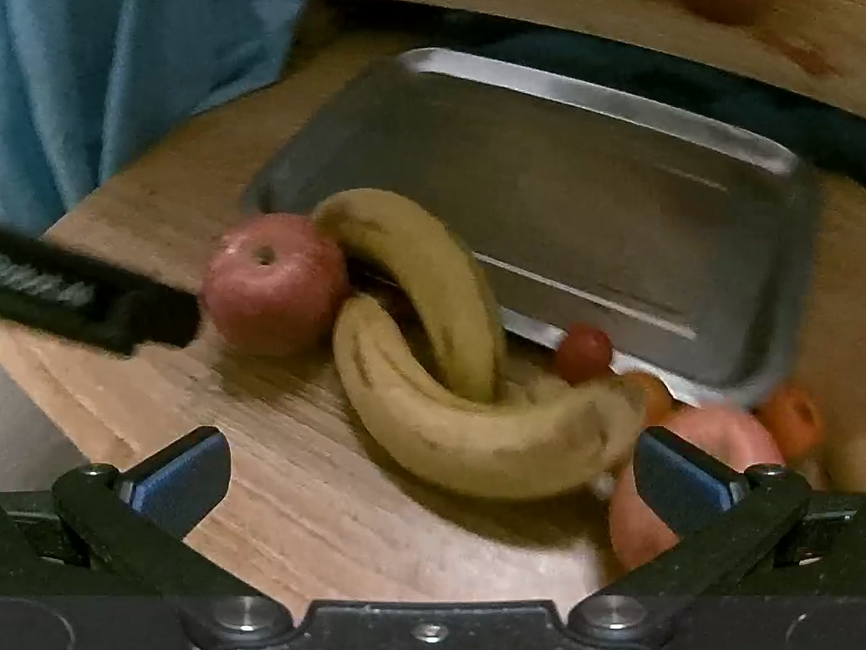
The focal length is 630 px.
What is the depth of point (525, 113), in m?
0.42
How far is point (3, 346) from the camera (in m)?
0.33
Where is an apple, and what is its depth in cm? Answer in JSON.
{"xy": [273, 289], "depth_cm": 27.3}
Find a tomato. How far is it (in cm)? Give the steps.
Location: (584, 353)
Endpoints: (555, 353), (613, 353)
Span in pixels = 613 - 555 = 58 px
Actual span ≈ 2.6 cm
Depth = focal length × actual span / span in pixels = 630 × 2.6 / 58 = 28.2 cm
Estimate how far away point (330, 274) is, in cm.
28.7
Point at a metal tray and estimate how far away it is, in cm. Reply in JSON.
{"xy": [659, 224], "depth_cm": 34.2}
